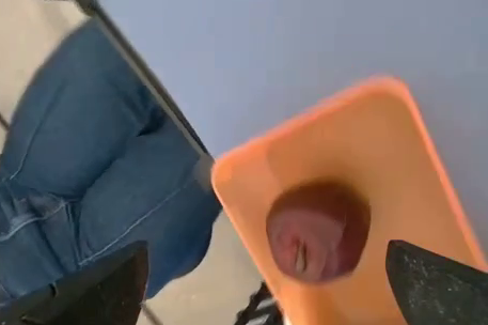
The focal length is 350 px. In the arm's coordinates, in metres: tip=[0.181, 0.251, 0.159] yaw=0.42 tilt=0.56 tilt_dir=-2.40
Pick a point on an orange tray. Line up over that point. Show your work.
Orange tray: at (356, 142)
Going straight down, the gripper lands at: (372, 120)
Offset right in the picture ≈ -0.008 m
Offset up in the picture ≈ -0.017 m
Picture right, in the arm's axes = (cos(yaw), sin(yaw)) = (cos(0.42), sin(0.42)) = (0.913, 0.408)
Picture up, in the arm's axes = (-sin(yaw), cos(yaw)) = (-0.408, 0.913)
Move = offset right × picture right + offset up × picture up = -0.008 × (0.913, 0.408) + (-0.017) × (-0.408, 0.913) = (0.000, -0.019) m
Goal = tip + move = (0.181, 0.251) + (0.000, -0.019) = (0.181, 0.232) m
Distance to move = √(0.000² + (-0.019)²) = 0.019 m
Lined up to begin with (within 0.02 m)? 0.019 < 0.02, so yes
